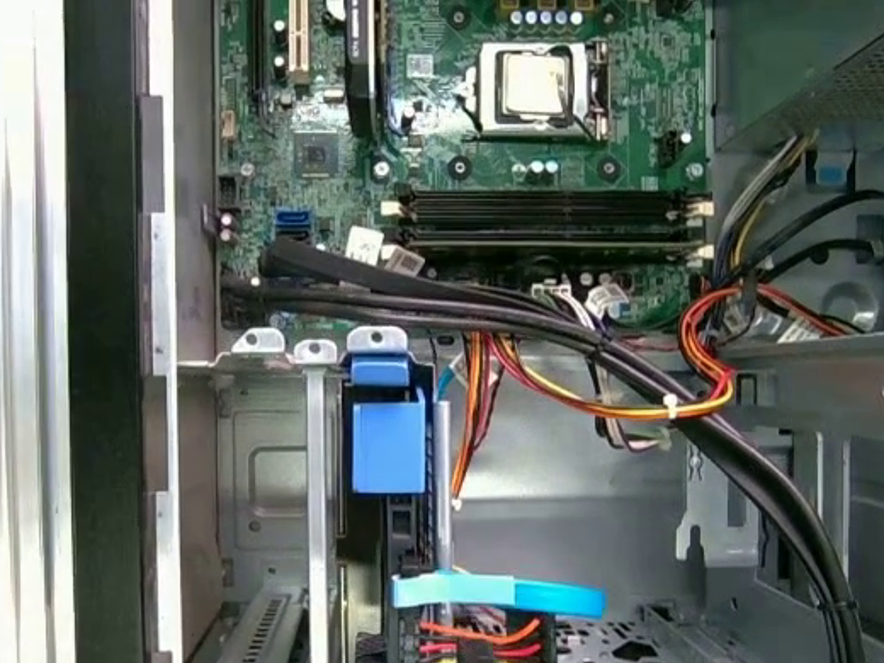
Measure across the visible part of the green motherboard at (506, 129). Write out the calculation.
Physical size ~ 24.3 cm
Endpoints: (220, 129), (704, 129)
Size in the image = 704 - 220 = 484 px
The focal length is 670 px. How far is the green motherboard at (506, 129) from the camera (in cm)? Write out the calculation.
Distance = focal length * physical size / size in the image = 670 * 24.3 / 484 = 33.6 cm
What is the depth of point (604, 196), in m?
0.329
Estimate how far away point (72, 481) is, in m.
0.177
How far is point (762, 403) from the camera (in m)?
0.293
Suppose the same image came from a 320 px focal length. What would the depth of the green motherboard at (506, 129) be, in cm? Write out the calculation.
Distance = focal length * physical size / size in the image = 320 * 24.3 / 484 = 16.1 cm
